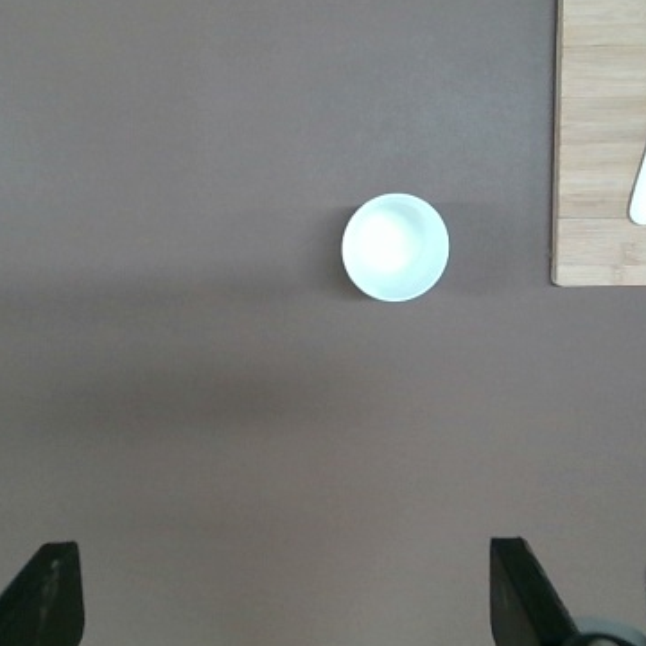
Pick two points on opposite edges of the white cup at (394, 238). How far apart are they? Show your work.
Real size ≈ 7.9 cm
Edges: (394, 194), (394, 300)
Size in the image = 300 - 194 = 106 px
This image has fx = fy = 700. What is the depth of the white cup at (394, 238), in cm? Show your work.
Depth = focal length * real size / size in the image = 700 * 7.9 / 106 = 52.2 cm
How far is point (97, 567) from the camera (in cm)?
62.6
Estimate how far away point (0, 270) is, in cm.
59.0
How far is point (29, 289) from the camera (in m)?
0.592
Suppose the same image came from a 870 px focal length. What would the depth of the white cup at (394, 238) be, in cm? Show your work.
Depth = focal length * real size / size in the image = 870 * 7.9 / 106 = 64.8 cm
